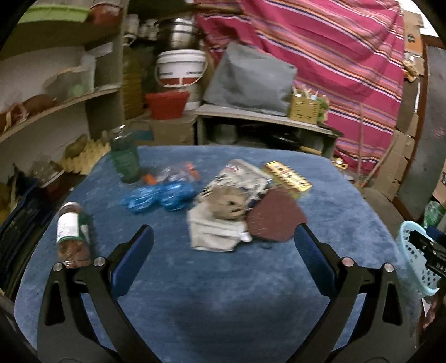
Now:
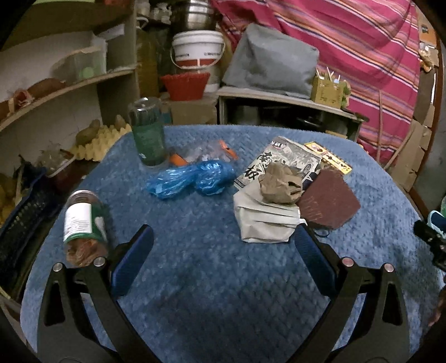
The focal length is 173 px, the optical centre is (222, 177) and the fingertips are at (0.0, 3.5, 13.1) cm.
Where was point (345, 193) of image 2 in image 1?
[292, 210]
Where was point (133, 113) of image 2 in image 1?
[112, 140]
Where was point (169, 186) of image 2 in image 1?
[140, 201]
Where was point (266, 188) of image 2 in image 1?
[212, 206]
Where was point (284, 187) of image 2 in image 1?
[225, 206]
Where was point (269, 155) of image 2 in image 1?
[223, 177]
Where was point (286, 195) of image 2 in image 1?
[226, 213]
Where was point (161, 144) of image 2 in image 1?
[135, 165]
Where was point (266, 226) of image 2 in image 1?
[212, 237]
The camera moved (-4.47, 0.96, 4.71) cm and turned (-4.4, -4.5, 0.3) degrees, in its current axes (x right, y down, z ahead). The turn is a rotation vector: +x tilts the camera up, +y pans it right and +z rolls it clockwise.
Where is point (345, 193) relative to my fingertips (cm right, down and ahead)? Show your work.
In image 1: (292, 210)
Lens distortion: too large to triangulate
Estimated depth ~ 20.6 cm
Right of the camera ~ 18.0 cm
Down from the camera ~ 2.3 cm
Offset = (right, down, depth) - fingertips = (18.0, 2.3, 20.6) - (0.0, 3.5, 13.1) = (18.0, -1.2, 7.5) cm
Between the fingers? no
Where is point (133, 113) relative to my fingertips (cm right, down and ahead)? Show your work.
In image 1: (112, 140)
Lens distortion: too large to triangulate
Estimated depth ~ 22.2 cm
Right of the camera ~ -13.4 cm
Down from the camera ~ -9.7 cm
Offset = (right, down, depth) - fingertips = (-13.4, -9.7, 22.2) - (0.0, 3.5, 13.1) = (-13.4, -13.2, 9.1) cm
Between the fingers? no
